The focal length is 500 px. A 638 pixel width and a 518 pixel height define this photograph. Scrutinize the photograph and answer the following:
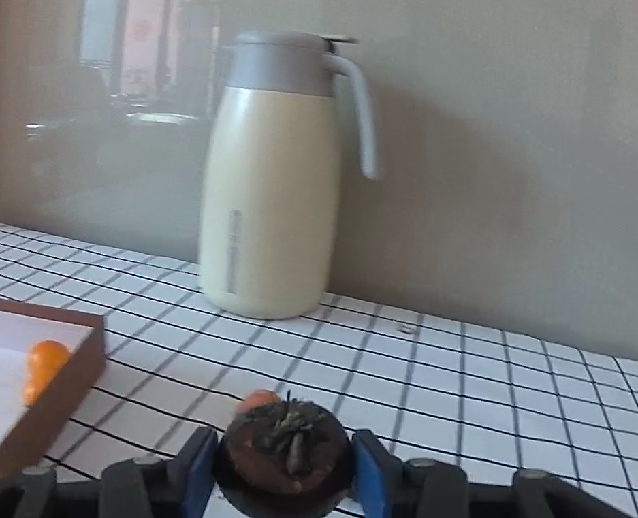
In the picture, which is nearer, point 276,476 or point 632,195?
point 276,476

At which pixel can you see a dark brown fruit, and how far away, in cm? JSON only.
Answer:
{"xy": [281, 464], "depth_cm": 11.8}

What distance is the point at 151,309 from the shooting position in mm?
480

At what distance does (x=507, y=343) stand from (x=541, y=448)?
17.7 centimetres

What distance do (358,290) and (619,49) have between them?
41.5 cm

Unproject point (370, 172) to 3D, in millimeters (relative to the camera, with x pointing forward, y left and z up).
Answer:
(451, -46, 78)

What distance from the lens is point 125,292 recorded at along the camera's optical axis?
0.508 meters

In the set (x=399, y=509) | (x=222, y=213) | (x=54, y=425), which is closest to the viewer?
(x=399, y=509)

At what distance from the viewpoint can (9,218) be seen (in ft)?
2.308

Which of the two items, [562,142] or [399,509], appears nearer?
[399,509]

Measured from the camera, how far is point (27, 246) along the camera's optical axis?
23.53 inches

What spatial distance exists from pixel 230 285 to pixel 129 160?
27.2 cm

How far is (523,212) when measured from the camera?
1.707ft

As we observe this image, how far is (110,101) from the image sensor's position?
0.613m

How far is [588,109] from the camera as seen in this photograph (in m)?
0.474

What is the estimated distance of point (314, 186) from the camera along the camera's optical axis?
1.512 ft

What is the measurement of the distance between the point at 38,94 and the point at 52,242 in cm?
23.1

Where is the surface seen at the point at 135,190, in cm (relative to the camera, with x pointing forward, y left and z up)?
(63.6, 24.0, 9.4)
